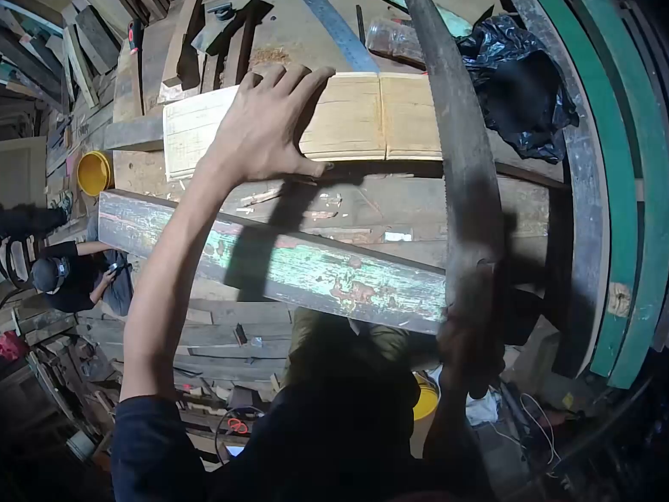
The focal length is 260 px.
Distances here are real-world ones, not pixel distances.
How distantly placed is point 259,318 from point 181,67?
129.6 centimetres

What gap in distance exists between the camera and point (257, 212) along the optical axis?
1.397ft

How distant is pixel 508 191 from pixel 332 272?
359 millimetres

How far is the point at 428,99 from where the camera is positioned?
249mm

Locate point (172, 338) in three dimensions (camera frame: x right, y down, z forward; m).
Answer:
(-0.176, 0.098, 0.238)

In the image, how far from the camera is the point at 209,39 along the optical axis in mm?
285

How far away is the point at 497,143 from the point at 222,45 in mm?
457

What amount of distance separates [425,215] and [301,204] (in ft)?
0.69

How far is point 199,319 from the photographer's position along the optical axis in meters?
1.41

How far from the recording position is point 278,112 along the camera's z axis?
224 mm

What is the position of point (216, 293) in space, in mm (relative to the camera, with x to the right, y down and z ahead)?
(-226, 83, 464)

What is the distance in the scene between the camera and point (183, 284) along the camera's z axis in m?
0.24

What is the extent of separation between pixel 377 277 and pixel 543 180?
315mm

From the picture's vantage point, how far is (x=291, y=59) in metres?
0.35

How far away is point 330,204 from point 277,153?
179mm

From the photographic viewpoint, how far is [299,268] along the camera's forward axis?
1.292 ft

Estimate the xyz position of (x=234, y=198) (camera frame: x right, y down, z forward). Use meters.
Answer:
(-0.169, -0.089, 0.417)

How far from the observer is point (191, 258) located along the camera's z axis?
9.56 inches
